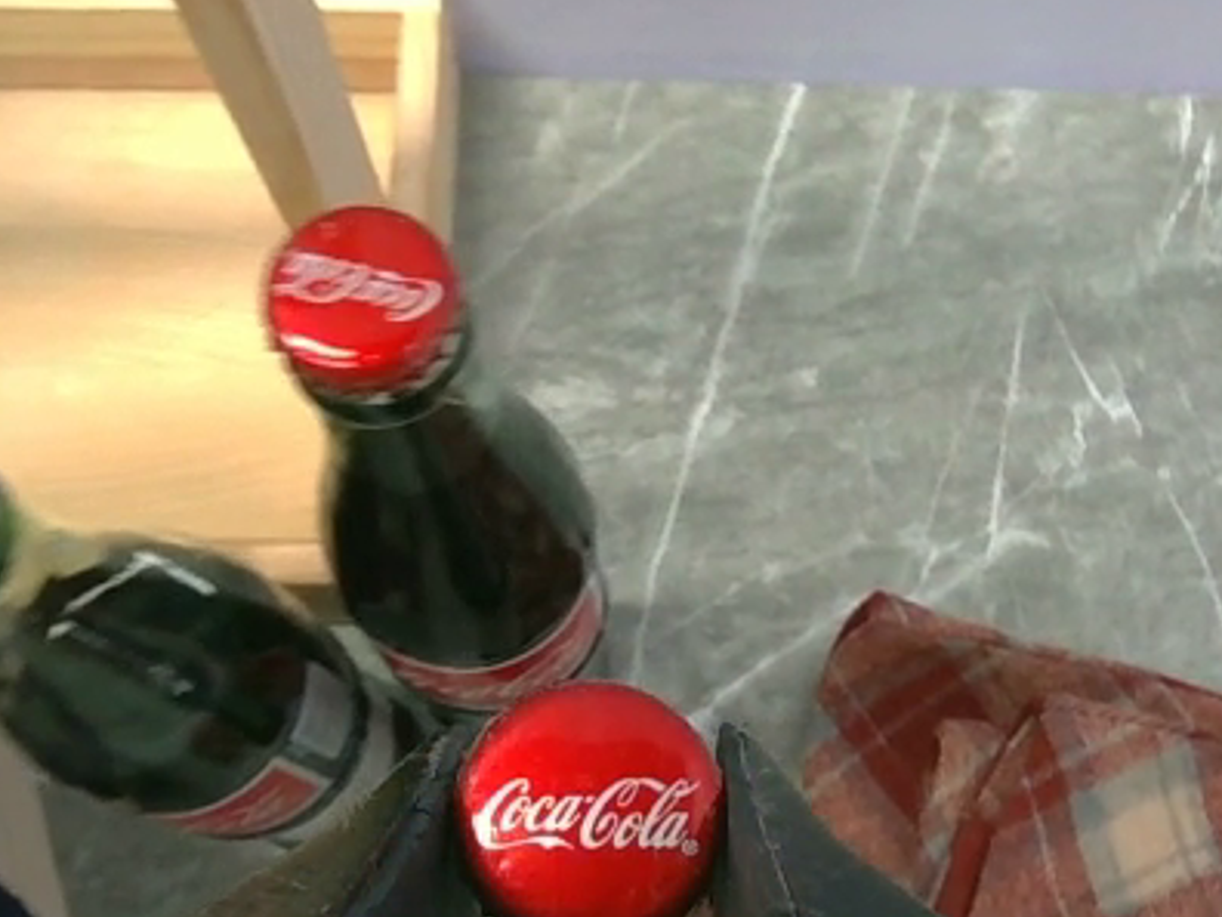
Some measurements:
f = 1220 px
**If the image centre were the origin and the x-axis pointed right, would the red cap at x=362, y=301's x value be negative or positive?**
Negative.

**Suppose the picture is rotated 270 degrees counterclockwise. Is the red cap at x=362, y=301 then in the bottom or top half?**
Top.

